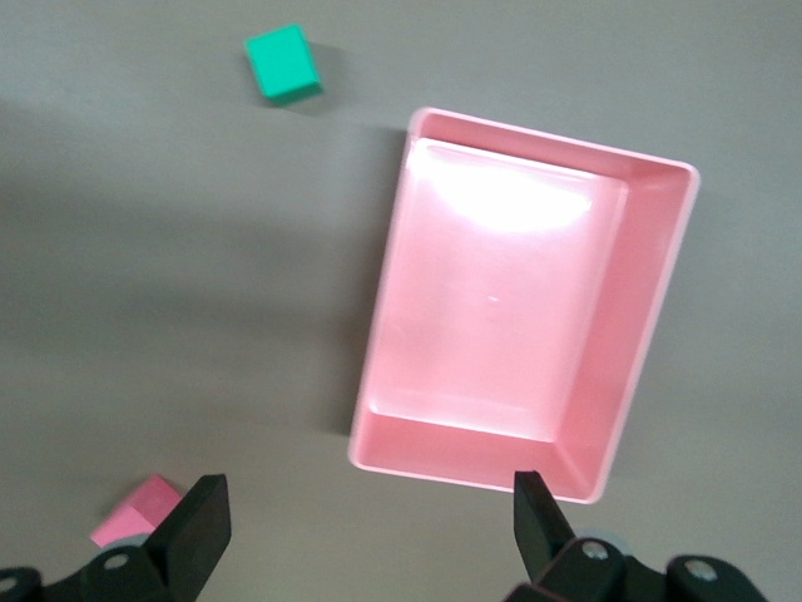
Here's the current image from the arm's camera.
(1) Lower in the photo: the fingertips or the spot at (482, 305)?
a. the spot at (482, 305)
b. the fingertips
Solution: b
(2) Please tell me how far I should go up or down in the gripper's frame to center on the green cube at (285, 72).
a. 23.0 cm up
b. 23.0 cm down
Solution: a
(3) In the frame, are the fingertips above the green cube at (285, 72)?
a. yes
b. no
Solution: b
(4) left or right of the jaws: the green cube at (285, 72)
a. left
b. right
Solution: a
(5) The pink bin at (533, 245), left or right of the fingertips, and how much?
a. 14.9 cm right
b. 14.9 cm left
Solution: a
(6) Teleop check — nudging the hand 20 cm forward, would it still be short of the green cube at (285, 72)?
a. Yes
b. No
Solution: a
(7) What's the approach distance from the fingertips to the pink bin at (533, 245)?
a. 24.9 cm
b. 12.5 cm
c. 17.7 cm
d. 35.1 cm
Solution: d
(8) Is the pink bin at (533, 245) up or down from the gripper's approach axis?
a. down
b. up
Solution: b
